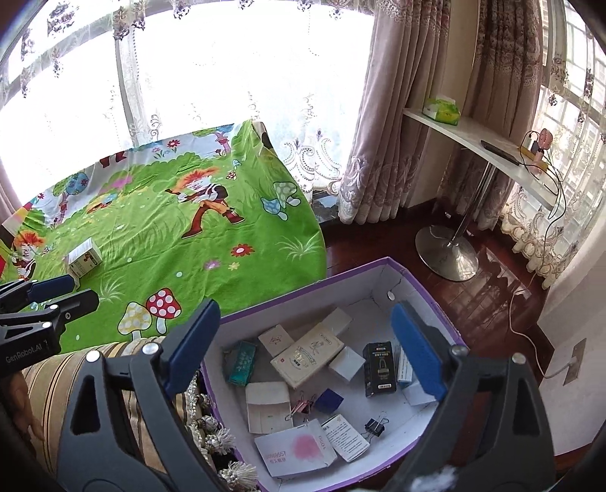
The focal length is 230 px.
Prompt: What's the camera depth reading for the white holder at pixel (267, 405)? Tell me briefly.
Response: Roughly 0.263 m from the viewpoint.

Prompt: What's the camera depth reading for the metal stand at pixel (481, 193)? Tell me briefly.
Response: Roughly 0.864 m from the viewpoint.

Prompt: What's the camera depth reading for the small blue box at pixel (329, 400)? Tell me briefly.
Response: Roughly 0.258 m from the viewpoint.

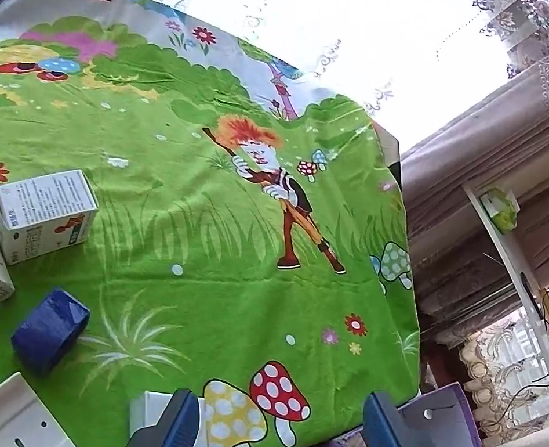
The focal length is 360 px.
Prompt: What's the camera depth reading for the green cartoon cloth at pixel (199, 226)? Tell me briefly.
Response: Roughly 0.330 m from the viewpoint.

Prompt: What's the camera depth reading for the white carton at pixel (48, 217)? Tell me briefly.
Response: Roughly 0.196 m from the viewpoint.

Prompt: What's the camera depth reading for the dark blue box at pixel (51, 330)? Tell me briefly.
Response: Roughly 0.171 m from the viewpoint.

